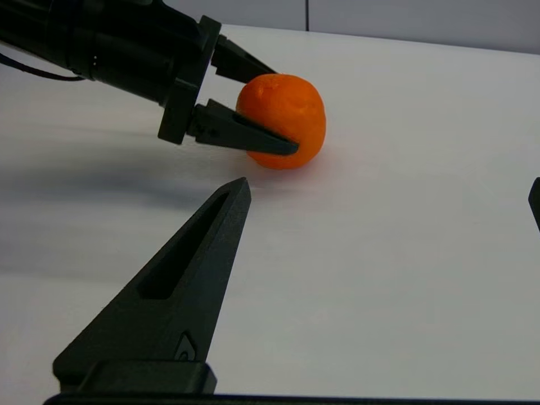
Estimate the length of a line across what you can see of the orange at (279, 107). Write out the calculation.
Real size ≈ 8.4 cm
Endpoints: (270, 73), (296, 168)
Size in the image = √((296 − 270)² + (168 − 73)²) = 98 px
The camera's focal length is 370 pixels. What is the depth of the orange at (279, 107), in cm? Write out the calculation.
Depth = focal length × real size ÷ size in the image = 370 × 8.4 ÷ 98 = 31.7 cm
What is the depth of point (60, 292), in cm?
25.5
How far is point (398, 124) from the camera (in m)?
0.42
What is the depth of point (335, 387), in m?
0.22
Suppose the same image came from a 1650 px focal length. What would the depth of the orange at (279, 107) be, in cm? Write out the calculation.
Depth = focal length × real size ÷ size in the image = 1650 × 8.4 ÷ 98 = 141.4 cm
